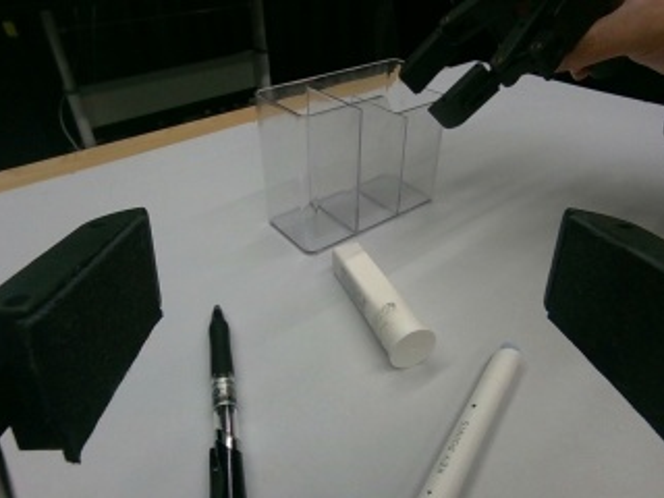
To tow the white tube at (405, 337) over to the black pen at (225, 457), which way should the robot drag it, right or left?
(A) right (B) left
(B)
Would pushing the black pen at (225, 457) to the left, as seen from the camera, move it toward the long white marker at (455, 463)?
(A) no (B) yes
(A)
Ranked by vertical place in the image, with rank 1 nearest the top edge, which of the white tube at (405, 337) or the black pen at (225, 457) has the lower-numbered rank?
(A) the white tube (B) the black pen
(A)
